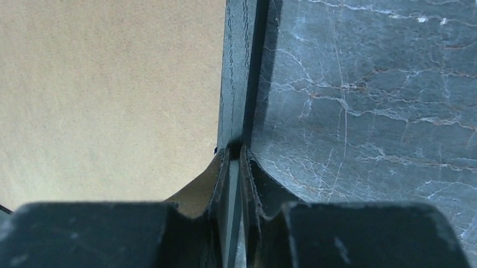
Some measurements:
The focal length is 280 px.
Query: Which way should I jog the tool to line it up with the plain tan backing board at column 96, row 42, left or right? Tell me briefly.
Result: Left for the plain tan backing board.
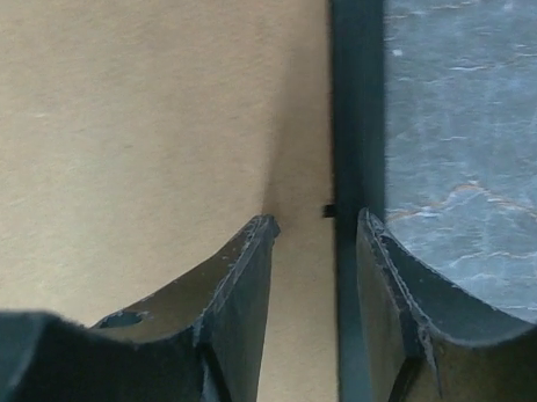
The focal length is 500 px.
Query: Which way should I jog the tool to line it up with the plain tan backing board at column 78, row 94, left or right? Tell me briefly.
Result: Left for the plain tan backing board.
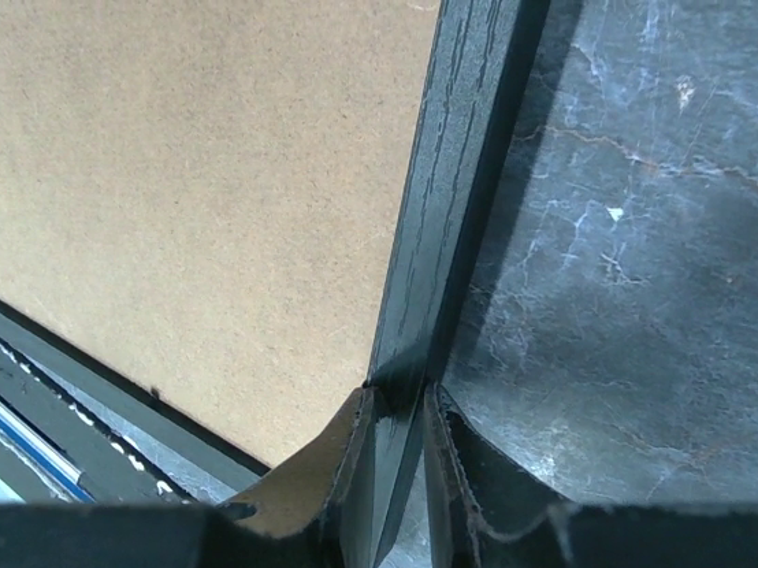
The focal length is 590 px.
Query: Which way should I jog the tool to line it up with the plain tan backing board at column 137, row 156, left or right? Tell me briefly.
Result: Left for the plain tan backing board.
